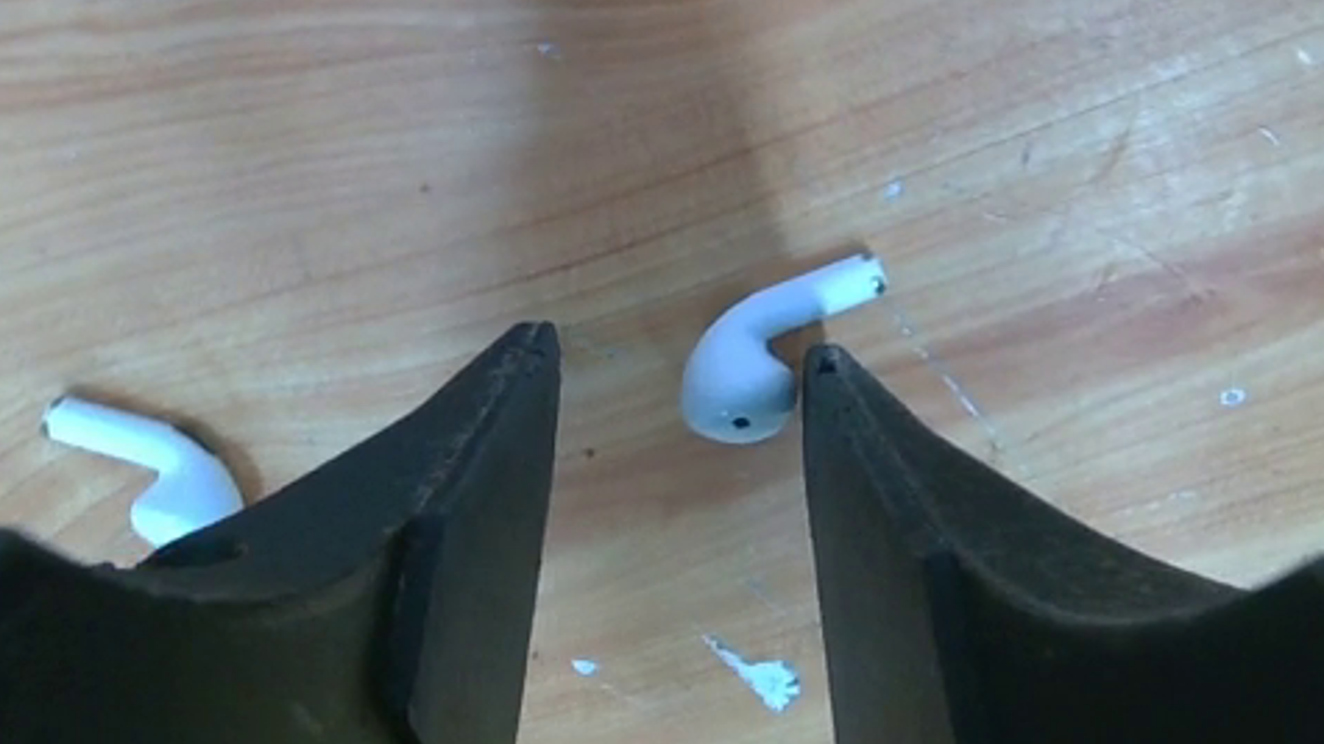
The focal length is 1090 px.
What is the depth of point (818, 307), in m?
0.15
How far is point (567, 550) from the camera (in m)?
0.16
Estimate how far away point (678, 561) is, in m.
0.16
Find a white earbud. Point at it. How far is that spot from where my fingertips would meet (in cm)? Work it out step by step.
Where the fingertips would meet: pixel (672, 360), depth ~ 14.9 cm
White earbud: pixel (737, 397), depth ~ 15.2 cm
Ahead = object depth - fingertip depth = 15.2 - 14.9 = 0.3 cm
Right of the fingertips ~ 0.9 cm
Down from the fingertips ~ 0.6 cm
Distance = sqrt(ahead**2 + right**2 + down**2) = sqrt(0.3**2 + 0.9**2 + 0.6**2) = 1.1 cm
